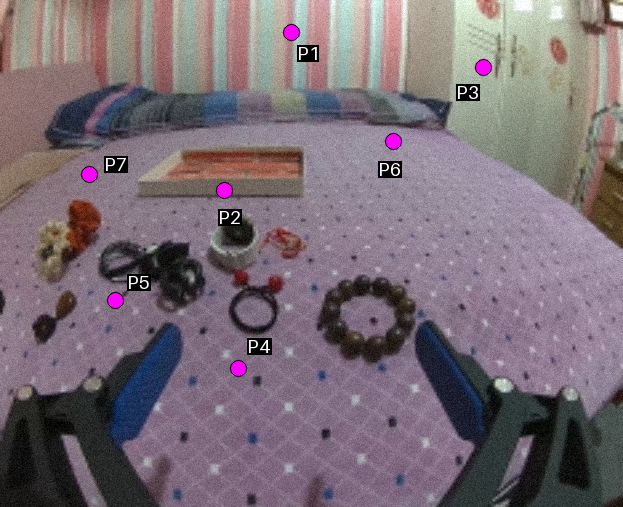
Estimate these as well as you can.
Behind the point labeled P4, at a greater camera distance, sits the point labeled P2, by 11 inches.
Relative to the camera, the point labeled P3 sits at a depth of 46 inches.
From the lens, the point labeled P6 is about 39 inches away.
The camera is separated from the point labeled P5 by 10 inches.
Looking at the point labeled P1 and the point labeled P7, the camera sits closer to the point labeled P7.
